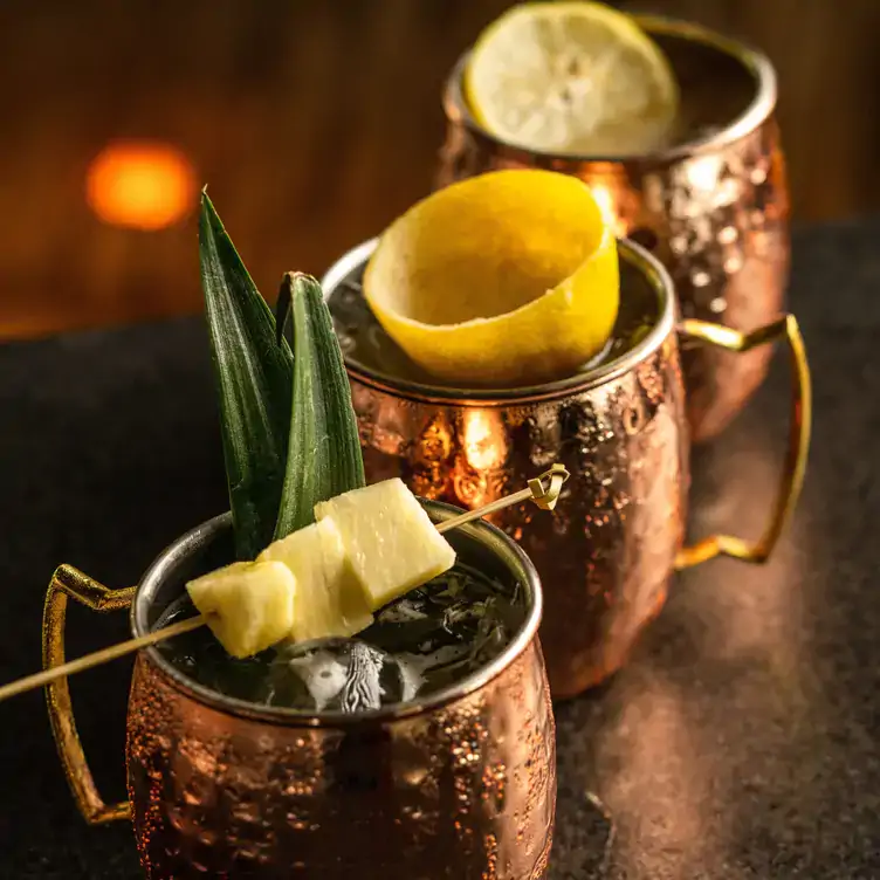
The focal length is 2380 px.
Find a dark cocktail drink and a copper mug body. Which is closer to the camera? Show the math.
Dark cocktail drink: pixel (366, 658), depth ≈ 49.5 cm
Copper mug body: pixel (593, 445), depth ≈ 58.8 cm
Compare the depths: 49.5 < 58.8
Answer: dark cocktail drink
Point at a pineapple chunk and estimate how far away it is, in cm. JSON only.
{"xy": [387, 540], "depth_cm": 50.3}
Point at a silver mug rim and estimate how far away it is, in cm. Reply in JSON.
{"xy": [343, 720], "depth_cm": 47.2}
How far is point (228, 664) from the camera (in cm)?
49.8
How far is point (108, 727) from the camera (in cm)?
63.5
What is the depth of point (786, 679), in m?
0.666
